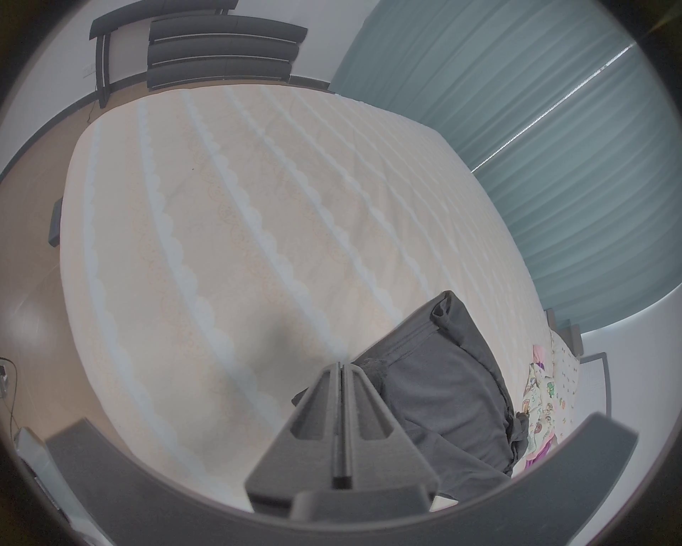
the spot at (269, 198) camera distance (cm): 17.8
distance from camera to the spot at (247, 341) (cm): 12.7
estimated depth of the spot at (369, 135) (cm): 35.4
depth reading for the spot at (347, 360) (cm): 15.7
